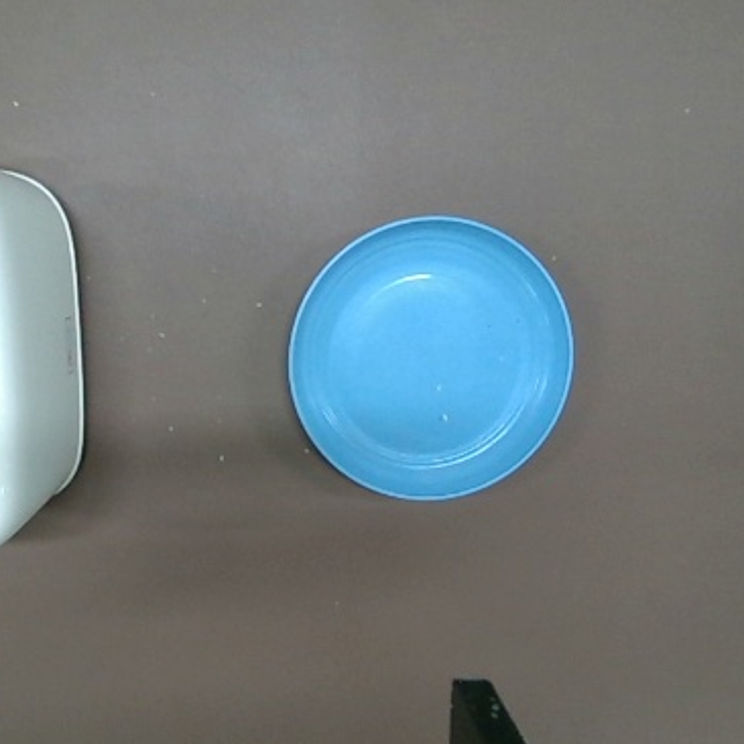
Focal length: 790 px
object width the blue plate (cm): 19.8
